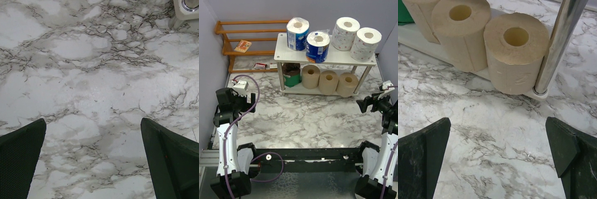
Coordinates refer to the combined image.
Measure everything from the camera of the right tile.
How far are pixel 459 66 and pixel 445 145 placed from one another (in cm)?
24.4

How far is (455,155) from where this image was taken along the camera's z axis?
1.190 feet

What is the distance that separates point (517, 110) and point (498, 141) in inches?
3.35

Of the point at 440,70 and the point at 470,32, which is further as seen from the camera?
the point at 440,70

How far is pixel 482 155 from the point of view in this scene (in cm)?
35.9

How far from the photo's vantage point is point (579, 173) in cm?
8.4

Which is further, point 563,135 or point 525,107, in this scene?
point 525,107

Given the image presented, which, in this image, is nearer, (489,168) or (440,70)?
(489,168)

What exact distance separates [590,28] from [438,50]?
0.451 meters

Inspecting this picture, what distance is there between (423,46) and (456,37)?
0.179 meters

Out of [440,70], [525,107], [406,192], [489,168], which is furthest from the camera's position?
[440,70]

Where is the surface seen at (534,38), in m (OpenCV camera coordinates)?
(0.060, -0.099, 0.261)

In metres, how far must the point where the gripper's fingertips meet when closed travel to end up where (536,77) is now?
0.176

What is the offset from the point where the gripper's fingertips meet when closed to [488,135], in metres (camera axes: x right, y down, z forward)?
(-0.021, 0.063, 0.227)

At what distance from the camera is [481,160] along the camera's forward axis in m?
0.356

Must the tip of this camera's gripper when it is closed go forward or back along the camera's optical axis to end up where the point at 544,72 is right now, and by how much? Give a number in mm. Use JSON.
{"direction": "forward", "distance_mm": 118}

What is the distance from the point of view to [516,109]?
39.7cm

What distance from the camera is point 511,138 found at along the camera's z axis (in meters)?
0.370

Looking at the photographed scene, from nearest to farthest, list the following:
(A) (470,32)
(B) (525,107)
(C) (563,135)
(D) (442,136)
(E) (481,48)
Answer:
(C) (563,135)
(D) (442,136)
(A) (470,32)
(E) (481,48)
(B) (525,107)

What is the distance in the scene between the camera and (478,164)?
0.352 metres

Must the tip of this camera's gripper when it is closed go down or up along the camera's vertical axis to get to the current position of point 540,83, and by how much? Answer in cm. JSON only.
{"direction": "up", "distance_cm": 4.9}

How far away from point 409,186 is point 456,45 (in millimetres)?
249

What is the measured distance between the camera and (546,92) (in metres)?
0.336

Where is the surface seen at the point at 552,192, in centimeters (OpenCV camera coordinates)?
(11.0, 18.8, 32.2)

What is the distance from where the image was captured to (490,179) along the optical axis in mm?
339

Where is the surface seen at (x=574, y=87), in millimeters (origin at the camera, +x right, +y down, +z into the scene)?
(199, -32, 411)

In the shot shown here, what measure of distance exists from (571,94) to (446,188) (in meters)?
0.360
